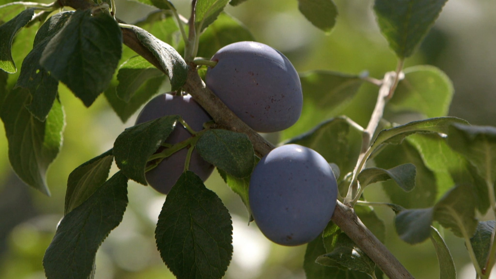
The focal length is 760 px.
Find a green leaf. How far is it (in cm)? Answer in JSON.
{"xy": [37, 73], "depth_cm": 29.4}
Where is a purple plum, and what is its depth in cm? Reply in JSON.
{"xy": [177, 136], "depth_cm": 33.6}
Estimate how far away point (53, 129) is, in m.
0.388
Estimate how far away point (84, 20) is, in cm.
28.4
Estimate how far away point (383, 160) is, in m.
0.419
